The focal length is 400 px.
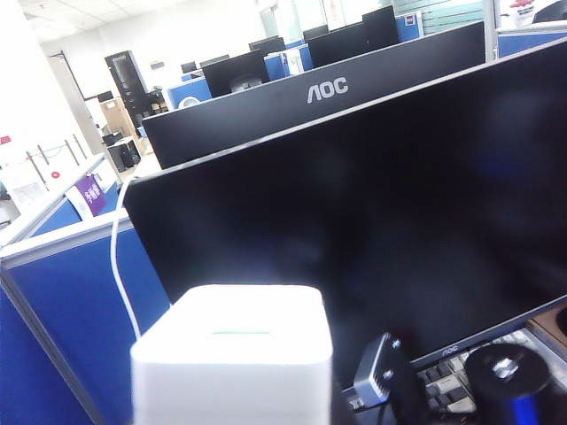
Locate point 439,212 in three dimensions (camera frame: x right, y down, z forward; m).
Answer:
(0.174, -0.002, 0.470)

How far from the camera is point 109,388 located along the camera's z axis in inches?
25.99

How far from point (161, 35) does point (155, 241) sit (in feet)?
18.441

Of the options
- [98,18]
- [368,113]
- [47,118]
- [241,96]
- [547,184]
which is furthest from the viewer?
[98,18]

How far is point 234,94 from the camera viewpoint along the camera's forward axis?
65.2 cm

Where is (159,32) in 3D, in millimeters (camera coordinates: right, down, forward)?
(-1701, -2354, 5248)

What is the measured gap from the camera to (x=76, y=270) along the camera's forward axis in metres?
0.580

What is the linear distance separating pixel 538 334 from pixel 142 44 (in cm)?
563.5

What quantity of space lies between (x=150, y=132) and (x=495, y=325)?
59.0 centimetres

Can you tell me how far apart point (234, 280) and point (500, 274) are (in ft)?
1.149

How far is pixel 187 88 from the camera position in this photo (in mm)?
3640

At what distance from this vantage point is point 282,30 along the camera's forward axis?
17.769 feet

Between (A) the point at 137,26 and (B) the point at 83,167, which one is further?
(A) the point at 137,26

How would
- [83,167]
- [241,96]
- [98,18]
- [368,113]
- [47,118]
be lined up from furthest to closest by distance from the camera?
[98,18] → [47,118] → [83,167] → [241,96] → [368,113]

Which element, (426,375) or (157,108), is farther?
(157,108)

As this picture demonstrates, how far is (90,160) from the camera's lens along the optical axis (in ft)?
3.599

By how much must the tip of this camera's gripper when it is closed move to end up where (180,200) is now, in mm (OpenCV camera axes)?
(-98, -50, 294)

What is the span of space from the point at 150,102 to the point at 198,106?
5.232 metres

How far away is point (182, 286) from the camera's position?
0.424 meters

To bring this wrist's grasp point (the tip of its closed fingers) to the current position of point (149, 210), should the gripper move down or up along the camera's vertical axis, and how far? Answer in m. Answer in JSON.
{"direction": "up", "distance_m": 0.041}

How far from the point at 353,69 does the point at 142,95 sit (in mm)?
5310

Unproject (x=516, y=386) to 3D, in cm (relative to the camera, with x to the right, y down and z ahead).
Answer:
(16.6, 12.8, 29.7)

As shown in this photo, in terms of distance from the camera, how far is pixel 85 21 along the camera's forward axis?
5019 millimetres

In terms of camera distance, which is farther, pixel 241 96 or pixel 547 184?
pixel 241 96

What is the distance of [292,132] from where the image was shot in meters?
0.392

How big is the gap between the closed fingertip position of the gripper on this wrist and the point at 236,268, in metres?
0.338

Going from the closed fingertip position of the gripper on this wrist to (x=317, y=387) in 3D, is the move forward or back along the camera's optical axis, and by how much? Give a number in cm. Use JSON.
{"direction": "back", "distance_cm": 3.6}
